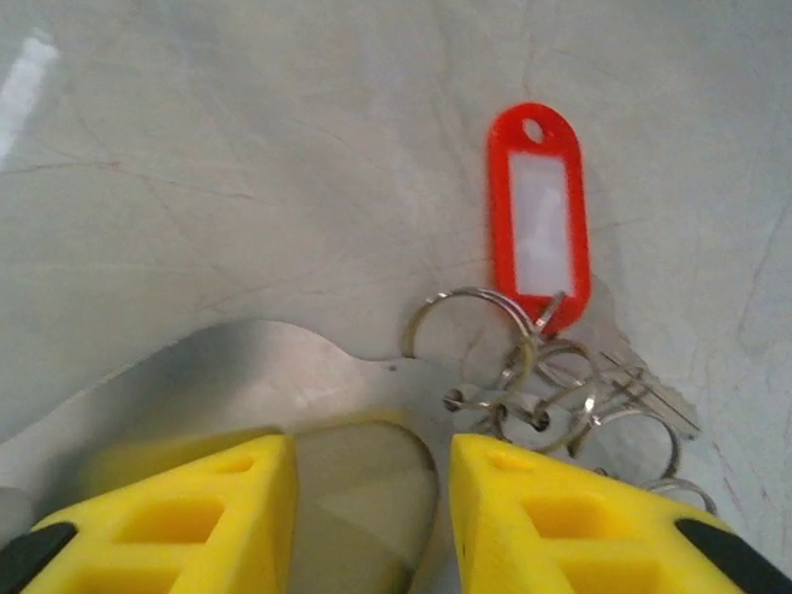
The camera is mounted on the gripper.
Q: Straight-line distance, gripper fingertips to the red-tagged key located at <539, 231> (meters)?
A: It's 0.059 m.
